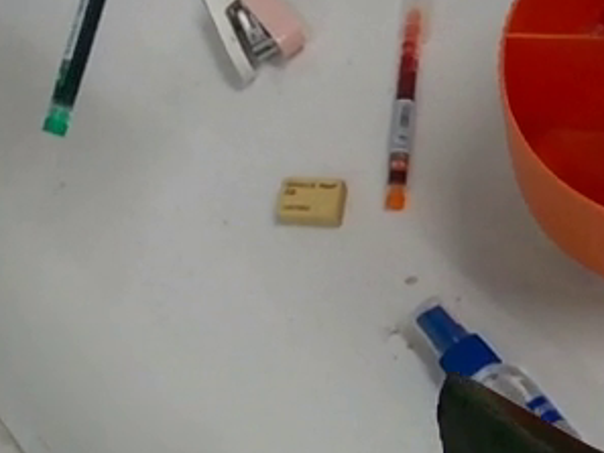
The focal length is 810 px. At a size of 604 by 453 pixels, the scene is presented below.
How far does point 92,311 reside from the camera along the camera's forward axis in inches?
17.17

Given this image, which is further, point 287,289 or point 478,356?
point 287,289

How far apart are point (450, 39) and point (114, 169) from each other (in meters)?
0.200

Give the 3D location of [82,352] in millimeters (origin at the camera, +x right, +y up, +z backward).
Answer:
(-120, -69, -428)

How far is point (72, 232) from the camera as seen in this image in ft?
1.511

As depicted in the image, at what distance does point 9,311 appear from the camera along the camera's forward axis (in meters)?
0.453

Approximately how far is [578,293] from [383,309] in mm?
88

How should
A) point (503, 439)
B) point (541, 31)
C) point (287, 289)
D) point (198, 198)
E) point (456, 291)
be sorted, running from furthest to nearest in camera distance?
1. point (198, 198)
2. point (287, 289)
3. point (456, 291)
4. point (541, 31)
5. point (503, 439)

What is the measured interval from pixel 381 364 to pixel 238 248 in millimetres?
99

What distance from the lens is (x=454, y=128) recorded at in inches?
16.42

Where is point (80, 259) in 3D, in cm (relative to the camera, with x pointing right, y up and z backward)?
(-12.7, -1.9, -45.2)

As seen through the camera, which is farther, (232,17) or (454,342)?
(232,17)

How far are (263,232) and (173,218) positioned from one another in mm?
55

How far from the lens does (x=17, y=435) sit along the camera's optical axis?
41.9cm

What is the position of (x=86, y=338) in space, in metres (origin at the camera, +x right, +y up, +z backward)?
(-0.119, -0.061, -0.431)

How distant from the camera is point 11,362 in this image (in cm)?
43.9

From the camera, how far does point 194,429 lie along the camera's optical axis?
0.393 metres

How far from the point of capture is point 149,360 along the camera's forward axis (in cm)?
41.5

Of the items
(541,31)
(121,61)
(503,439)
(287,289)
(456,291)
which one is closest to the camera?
(503,439)

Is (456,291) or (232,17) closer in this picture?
(456,291)

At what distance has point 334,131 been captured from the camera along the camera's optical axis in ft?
1.432

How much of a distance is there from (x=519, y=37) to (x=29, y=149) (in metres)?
0.309

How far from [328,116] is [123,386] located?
7.13 inches
